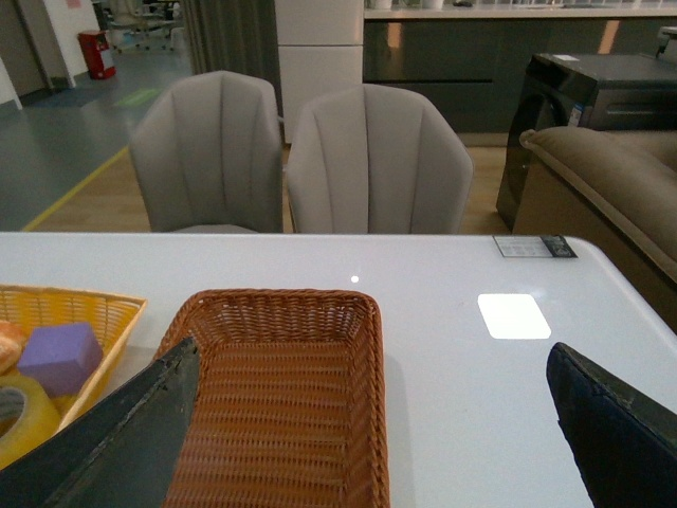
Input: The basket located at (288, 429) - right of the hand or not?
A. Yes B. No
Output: B
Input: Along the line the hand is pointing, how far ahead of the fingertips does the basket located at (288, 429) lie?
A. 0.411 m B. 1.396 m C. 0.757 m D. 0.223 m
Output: D
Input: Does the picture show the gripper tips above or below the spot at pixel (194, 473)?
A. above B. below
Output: A
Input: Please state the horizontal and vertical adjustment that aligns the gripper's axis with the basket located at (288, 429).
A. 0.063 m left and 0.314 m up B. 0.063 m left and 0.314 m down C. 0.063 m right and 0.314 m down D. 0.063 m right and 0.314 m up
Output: B
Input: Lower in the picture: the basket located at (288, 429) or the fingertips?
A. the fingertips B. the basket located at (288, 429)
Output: B
